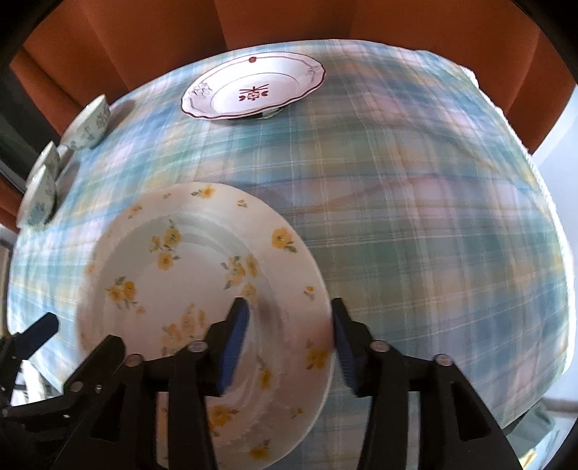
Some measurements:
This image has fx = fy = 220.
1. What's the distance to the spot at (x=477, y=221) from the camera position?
The camera is 145 millimeters from the spot at (x=477, y=221).
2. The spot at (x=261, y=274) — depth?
Roughly 107 millimeters from the viewpoint.
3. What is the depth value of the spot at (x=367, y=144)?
Depth: 180 millimeters.
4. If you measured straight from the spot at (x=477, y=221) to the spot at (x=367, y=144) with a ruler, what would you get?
About 126 millimeters.
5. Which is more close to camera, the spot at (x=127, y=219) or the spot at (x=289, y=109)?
The spot at (x=127, y=219) is the nearer one.
